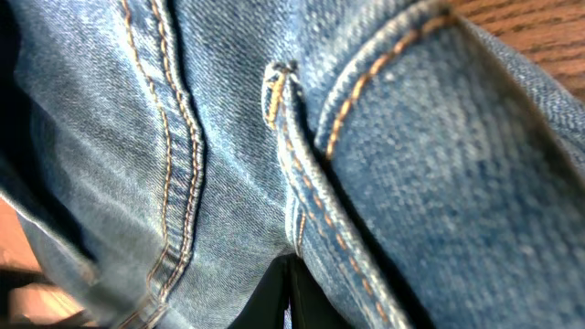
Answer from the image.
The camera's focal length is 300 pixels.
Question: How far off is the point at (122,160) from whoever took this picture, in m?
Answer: approximately 0.143 metres

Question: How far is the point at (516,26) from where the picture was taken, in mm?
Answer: approximately 61 millimetres

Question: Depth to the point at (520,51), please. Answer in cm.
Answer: approximately 6.2 centimetres

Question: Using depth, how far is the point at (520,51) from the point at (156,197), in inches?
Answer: approximately 5.7 inches

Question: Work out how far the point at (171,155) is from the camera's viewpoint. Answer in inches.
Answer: approximately 5.0 inches

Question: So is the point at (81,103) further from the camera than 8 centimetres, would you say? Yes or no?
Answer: yes

